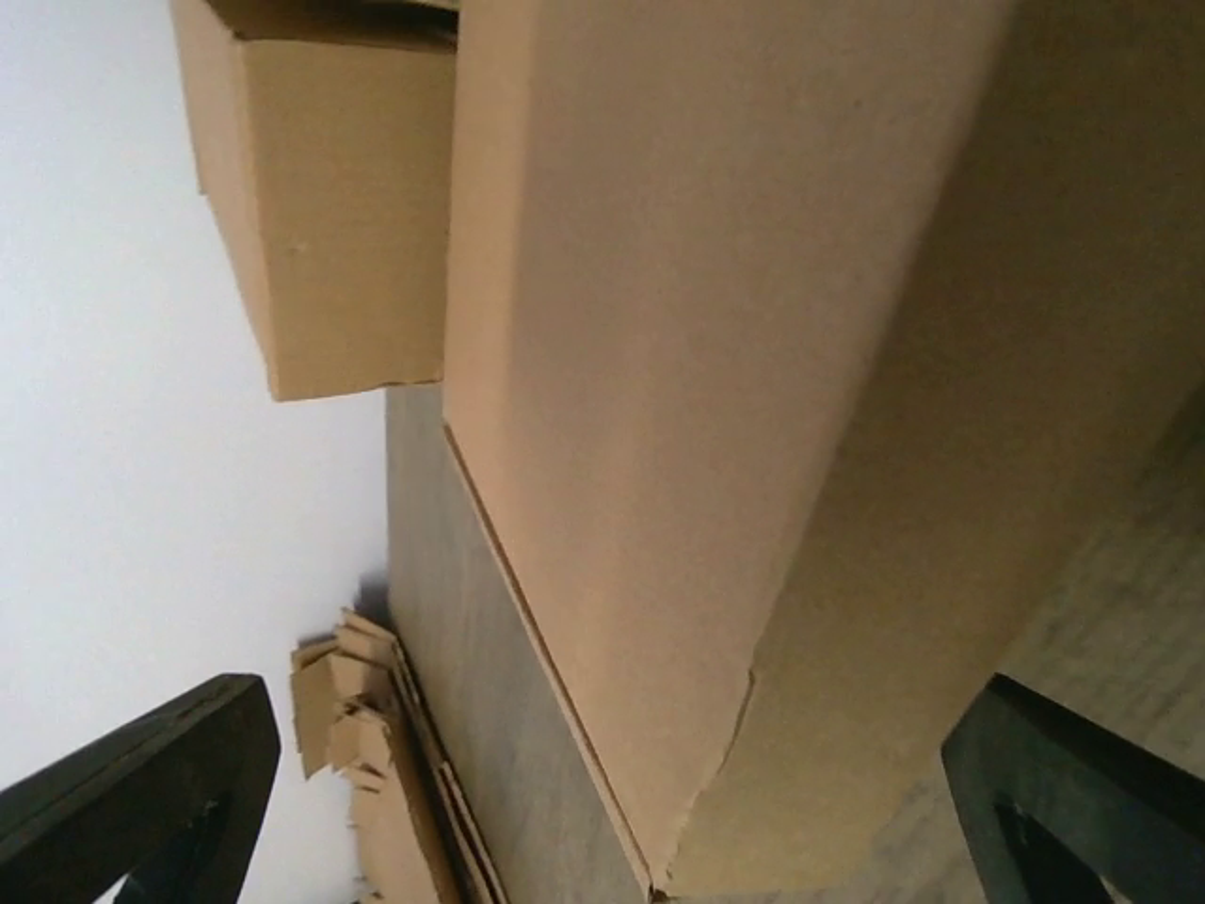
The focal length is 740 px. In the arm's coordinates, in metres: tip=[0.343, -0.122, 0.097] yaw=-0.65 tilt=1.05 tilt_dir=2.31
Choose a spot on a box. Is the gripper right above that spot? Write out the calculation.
Box: pixel (321, 102)
Spot straight below the gripper: (1008, 574)
Gap right in the image: about -0.114 m
Gap up in the image: about 0.090 m
Image right, in the arm's axes = (cos(yaw), sin(yaw)) = (cos(-0.65), sin(-0.65)) = (0.796, -0.605)
Image up, in the arm's axes = (-sin(yaw), cos(yaw)) = (0.605, 0.796)
Move = gap right * image right + gap up * image up = -0.114 * (0.796, -0.605) + 0.090 * (0.605, 0.796) = (-0.036, 0.141) m
Goal = tip + move = (0.343, -0.122) + (-0.036, 0.141) = (0.307, 0.019) m
Distance to move = sqrt((-0.036)^2 + 0.141^2) = 0.146 m
Lined up (within 0.02 m)? 0.146 >= 0.02, so no
